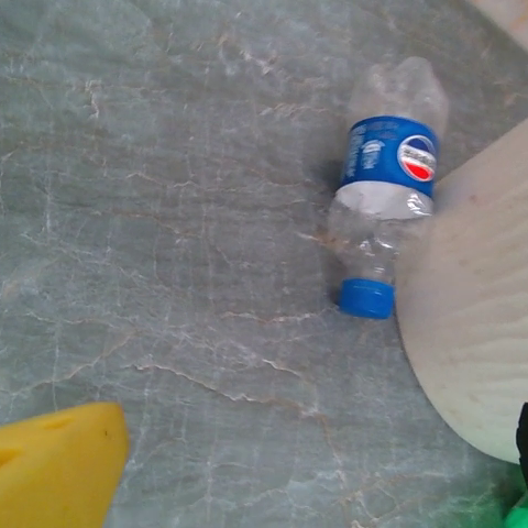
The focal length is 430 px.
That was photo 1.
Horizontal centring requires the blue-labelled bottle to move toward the left.
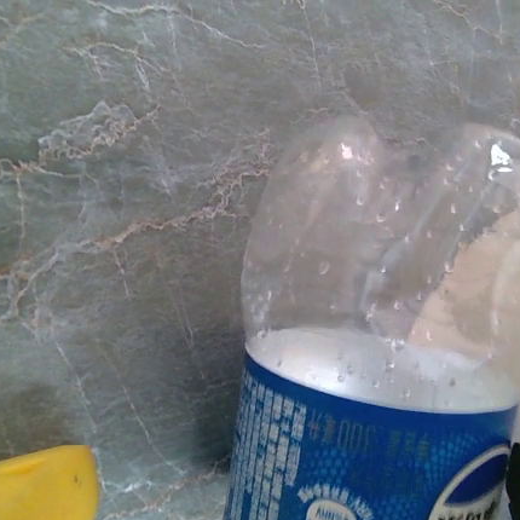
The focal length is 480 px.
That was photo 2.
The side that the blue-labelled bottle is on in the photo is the right.
